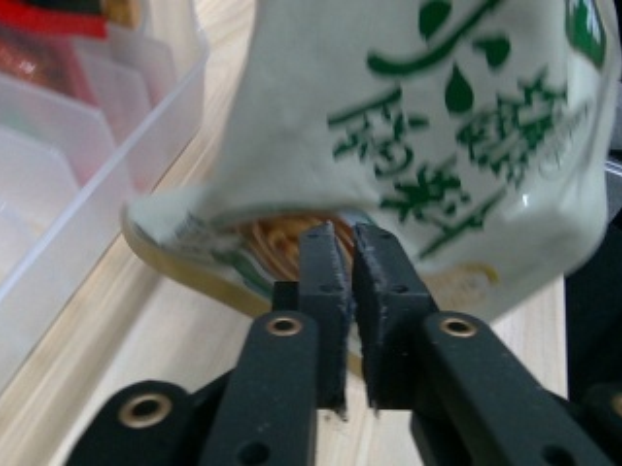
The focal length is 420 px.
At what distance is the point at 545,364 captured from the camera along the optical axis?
0.196m

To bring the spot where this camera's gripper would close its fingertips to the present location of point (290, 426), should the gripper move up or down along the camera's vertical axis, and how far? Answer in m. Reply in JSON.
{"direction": "down", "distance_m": 0.017}

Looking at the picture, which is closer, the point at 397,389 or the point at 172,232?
the point at 397,389

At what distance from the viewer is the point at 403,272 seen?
0.086m

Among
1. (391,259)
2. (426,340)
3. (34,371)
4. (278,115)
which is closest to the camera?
(426,340)

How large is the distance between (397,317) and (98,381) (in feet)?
0.455

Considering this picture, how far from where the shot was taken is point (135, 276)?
0.627ft

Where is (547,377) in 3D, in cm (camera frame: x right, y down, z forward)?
(10.8, 6.6, 19.2)

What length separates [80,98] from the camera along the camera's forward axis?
0.581ft

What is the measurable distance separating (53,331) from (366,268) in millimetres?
148

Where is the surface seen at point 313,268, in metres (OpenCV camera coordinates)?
(0.001, 0.008, 0.089)

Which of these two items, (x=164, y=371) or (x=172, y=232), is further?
(x=164, y=371)

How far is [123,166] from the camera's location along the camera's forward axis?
0.567 ft

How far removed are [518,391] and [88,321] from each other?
0.565 feet

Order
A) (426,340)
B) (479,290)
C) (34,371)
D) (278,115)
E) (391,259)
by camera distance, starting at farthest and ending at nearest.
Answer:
(34,371) > (479,290) > (278,115) > (391,259) > (426,340)

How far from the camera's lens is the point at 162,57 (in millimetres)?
191

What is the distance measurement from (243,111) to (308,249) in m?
0.046

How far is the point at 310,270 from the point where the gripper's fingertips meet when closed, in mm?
26

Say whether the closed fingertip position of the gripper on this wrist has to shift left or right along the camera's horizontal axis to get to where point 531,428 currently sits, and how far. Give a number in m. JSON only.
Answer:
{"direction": "right", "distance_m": 0.017}

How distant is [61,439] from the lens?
0.151 metres

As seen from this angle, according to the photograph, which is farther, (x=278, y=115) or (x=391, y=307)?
(x=278, y=115)

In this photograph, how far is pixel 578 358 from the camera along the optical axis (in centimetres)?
28.6

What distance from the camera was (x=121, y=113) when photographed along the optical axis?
0.183 meters

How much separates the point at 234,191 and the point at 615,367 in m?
0.280

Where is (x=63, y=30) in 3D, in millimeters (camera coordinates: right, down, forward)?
(-89, -73, 148)

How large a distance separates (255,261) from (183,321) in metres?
0.058

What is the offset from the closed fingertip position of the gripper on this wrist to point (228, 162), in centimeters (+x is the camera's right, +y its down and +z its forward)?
(-3.4, -2.8, 1.6)
